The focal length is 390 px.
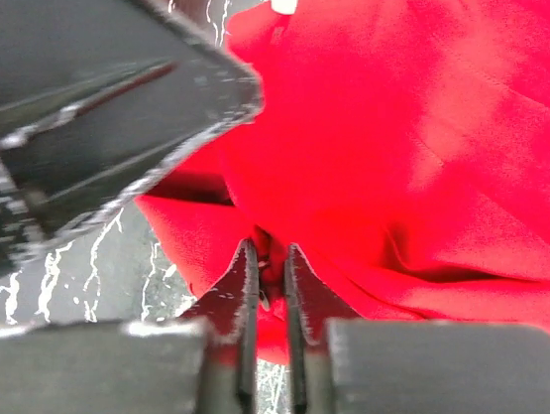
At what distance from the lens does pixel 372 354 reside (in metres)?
0.035

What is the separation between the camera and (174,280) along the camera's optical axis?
30.4cm

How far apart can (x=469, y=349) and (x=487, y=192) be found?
0.190 metres

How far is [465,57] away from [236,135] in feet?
0.426

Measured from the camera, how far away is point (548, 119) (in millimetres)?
194

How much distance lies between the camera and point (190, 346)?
41 millimetres

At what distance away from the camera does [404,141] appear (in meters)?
0.210

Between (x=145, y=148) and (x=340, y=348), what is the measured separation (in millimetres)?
70

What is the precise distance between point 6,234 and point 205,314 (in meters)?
0.040

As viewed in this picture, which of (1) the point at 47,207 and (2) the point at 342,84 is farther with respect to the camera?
(2) the point at 342,84

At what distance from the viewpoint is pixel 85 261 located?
32.2 cm

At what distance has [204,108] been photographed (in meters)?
0.100

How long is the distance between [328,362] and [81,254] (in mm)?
327

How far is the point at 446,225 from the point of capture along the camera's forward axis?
19.7 cm

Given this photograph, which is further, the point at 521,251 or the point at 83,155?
the point at 521,251

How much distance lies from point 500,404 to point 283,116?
0.590ft

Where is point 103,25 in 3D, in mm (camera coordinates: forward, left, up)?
(76, 34, 36)

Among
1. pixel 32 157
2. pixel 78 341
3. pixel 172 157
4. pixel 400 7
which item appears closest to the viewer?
pixel 78 341

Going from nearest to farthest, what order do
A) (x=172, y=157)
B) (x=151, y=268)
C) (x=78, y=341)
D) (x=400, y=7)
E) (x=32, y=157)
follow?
1. (x=78, y=341)
2. (x=32, y=157)
3. (x=172, y=157)
4. (x=400, y=7)
5. (x=151, y=268)

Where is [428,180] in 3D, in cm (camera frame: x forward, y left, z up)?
(20.6, -8.2, 1.4)

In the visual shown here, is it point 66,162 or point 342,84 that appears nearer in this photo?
point 66,162

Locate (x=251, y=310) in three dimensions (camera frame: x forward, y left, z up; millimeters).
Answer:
(93, 6, -25)

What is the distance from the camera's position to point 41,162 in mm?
74
